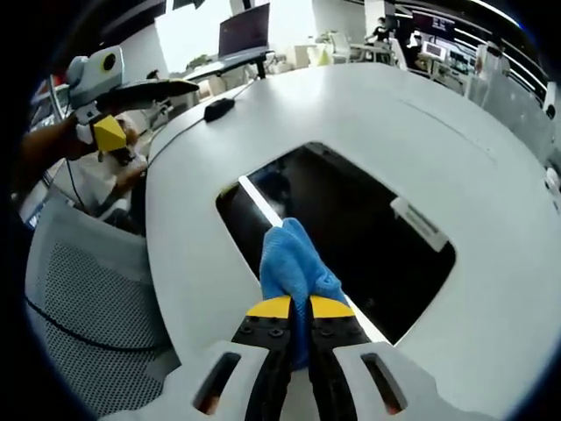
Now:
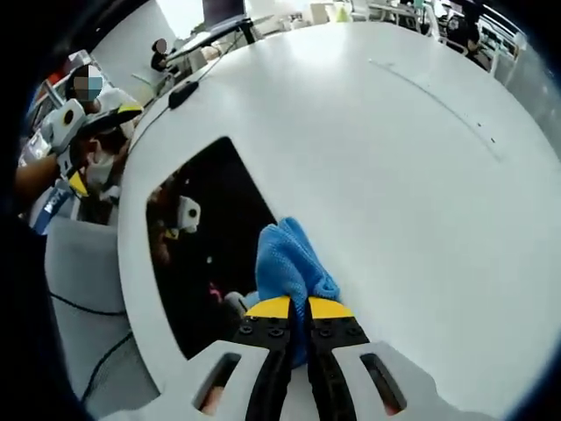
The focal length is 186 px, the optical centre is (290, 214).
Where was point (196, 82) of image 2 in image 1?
[232, 100]
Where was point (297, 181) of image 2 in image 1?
[401, 176]
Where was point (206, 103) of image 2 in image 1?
[260, 117]
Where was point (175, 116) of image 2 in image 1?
[215, 127]
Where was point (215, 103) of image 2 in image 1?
[273, 117]
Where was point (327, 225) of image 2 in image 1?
[433, 203]
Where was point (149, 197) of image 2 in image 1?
[217, 195]
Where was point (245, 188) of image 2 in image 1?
[366, 180]
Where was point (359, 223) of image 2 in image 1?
[448, 200]
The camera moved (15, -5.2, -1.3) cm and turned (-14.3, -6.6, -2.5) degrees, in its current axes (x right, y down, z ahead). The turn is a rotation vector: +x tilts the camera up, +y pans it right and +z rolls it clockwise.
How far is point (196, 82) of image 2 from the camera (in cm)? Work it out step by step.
Same point in image 1: (232, 100)
Lens distortion: too large to triangulate
Depth ≈ 33.7 cm
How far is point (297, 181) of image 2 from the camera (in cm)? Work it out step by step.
Same point in image 1: (401, 176)
Lens distortion: too large to triangulate
Depth ≈ 17.2 cm
